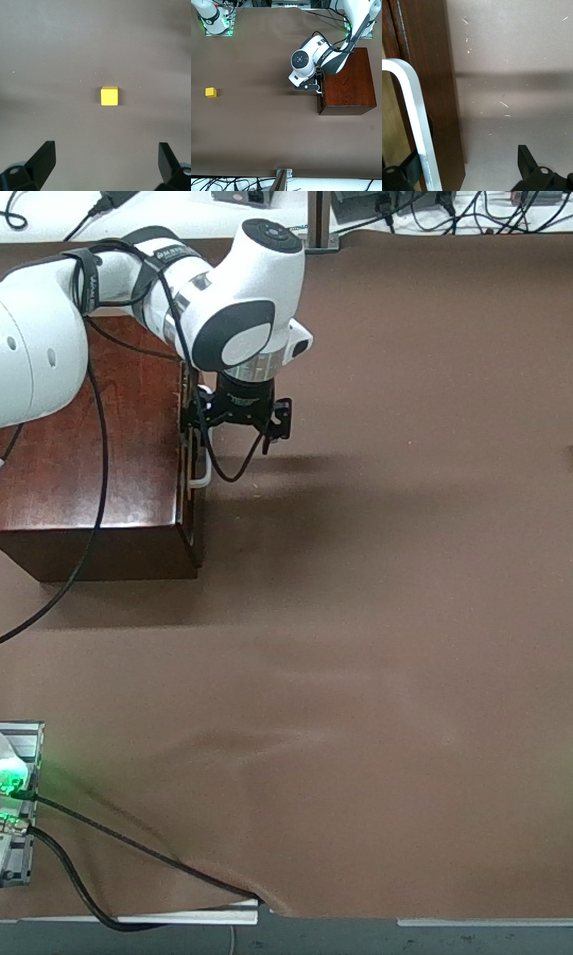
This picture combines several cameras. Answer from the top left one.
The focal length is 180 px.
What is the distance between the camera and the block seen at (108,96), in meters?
Estimated at 0.522m.
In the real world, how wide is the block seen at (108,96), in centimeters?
5.2cm or so.
